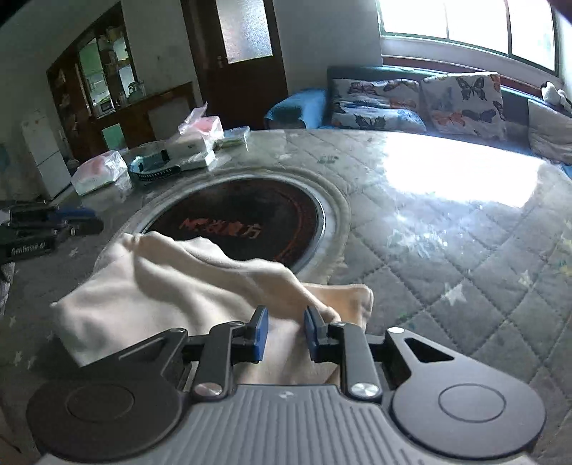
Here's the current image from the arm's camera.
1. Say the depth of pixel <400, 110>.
approx. 141 centimeters
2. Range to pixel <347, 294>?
approx. 16 centimeters
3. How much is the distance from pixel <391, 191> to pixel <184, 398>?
approx. 31 centimeters
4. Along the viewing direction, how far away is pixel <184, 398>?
approx. 5 centimeters
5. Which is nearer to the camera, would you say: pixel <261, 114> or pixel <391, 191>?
pixel <391, 191>
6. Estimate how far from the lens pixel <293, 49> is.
approx. 166 centimeters
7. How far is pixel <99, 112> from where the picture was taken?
approx. 314 centimeters
